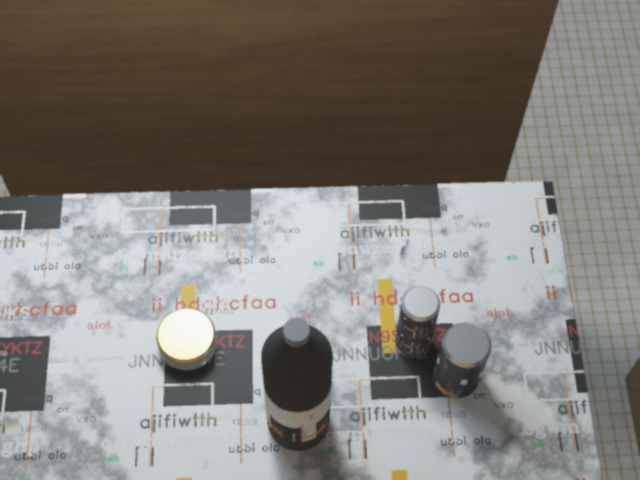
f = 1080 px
With the bottle near x=297, y=384 as zero, what's the depth of pixel x=124, y=425?
0.22 meters.
What's the extra depth of pixel x=424, y=353 beyond pixel x=289, y=326?
0.31 meters.
does the can near x=417, y=321 sit further than 1.1 meters away from the lens
Yes.
Camera-to-pixel x=480, y=374 range?
1.47 meters.
